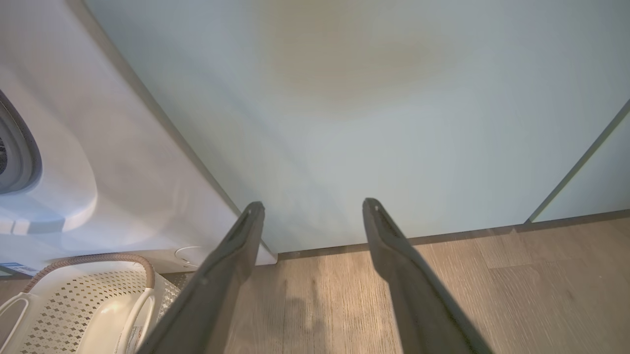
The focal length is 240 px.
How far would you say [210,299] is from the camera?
0.065 m

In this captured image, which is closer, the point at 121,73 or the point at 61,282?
the point at 121,73

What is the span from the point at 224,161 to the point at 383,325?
0.367m

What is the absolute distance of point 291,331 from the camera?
411mm

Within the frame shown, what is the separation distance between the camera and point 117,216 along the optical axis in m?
0.306

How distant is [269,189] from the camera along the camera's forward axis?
0.274m

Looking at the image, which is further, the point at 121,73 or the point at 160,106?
the point at 160,106

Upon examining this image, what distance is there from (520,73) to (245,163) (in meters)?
0.246

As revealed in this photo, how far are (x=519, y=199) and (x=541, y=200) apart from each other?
0.038 metres

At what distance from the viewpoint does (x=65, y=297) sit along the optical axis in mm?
444

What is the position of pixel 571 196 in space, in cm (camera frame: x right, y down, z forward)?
(36.3, 2.7, 31.9)

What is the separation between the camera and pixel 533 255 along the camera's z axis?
419 mm

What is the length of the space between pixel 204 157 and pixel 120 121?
0.233 feet

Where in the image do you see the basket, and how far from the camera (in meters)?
[74,300], 0.456 meters

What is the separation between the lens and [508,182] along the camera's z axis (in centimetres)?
28.7

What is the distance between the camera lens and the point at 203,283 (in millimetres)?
66

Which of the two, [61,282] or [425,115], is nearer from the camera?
[425,115]

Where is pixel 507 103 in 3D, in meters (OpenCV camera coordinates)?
(0.166, -0.063, 0.199)
